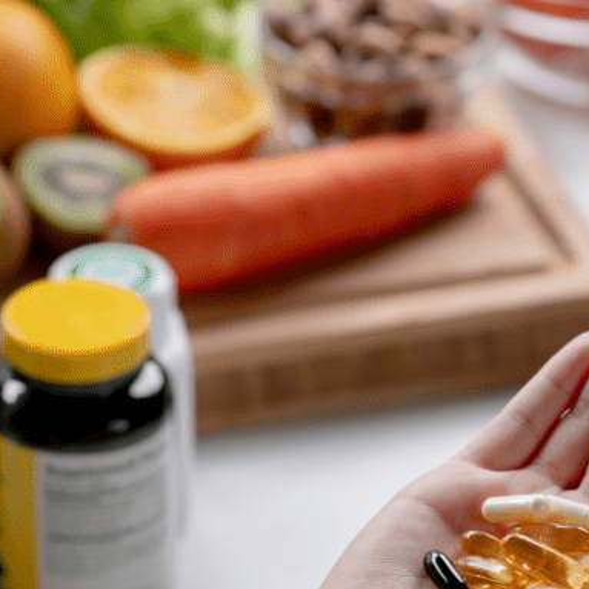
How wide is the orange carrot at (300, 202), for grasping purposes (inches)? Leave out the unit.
1.6

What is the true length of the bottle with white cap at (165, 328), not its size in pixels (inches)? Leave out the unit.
3.5

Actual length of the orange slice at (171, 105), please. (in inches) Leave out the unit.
3.0

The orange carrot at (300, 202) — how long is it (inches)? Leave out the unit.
6.0

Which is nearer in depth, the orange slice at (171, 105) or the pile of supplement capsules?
pile of supplement capsules

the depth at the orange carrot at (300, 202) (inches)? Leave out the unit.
31.6

